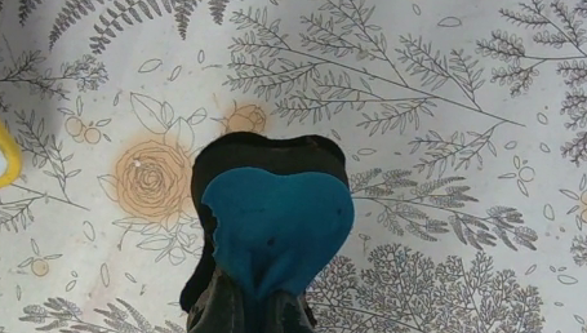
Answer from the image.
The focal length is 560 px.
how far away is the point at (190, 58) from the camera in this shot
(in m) Approx. 0.284 m
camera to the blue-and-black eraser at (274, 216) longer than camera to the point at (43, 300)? No
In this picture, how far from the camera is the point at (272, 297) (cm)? Approx. 12.2 cm
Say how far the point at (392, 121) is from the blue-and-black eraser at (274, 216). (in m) Approx. 0.183 m
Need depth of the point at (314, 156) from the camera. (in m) Approx. 0.125 m
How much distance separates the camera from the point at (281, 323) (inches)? Approx. 4.2 in
